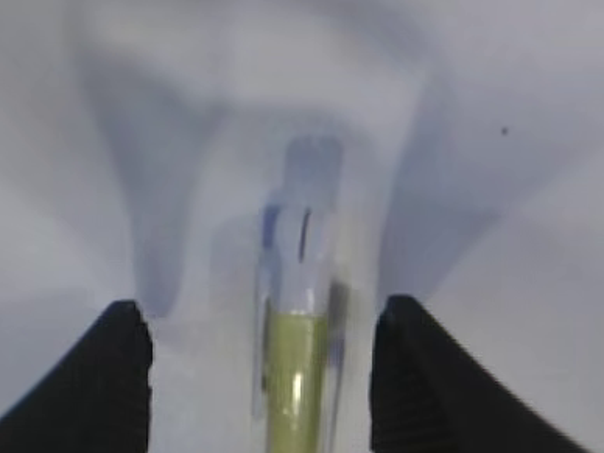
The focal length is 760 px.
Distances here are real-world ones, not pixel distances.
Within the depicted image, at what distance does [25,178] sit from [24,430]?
2.06 inches

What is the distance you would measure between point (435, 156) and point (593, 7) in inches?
1.21

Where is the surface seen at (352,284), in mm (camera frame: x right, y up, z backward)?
(8, -10, -129)

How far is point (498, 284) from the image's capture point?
0.423 ft

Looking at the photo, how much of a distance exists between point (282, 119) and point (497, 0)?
0.035 metres

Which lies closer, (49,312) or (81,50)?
(81,50)

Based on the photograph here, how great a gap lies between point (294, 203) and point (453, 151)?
2.6cm

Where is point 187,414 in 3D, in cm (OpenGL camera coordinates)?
(-2.1, -3.4, -14.2)

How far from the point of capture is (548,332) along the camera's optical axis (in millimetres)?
133

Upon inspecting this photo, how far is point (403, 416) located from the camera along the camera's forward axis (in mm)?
101

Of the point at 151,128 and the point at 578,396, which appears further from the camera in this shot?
the point at 578,396

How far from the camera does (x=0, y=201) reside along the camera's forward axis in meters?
0.124

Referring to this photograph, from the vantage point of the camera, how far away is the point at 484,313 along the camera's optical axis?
13.1 centimetres

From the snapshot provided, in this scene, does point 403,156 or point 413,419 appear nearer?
point 413,419

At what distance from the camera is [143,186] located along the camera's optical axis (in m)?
0.122

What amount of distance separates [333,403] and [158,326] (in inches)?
1.29

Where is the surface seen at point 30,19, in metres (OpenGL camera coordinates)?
(-0.040, 0.031, -0.110)

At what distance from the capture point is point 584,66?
112 millimetres

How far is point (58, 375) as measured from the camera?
0.302ft

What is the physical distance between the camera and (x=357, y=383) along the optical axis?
0.138 meters

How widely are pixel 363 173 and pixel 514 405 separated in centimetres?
4.4

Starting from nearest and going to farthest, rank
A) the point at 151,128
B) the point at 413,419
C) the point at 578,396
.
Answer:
the point at 413,419 < the point at 151,128 < the point at 578,396

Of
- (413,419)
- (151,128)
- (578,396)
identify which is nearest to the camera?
(413,419)
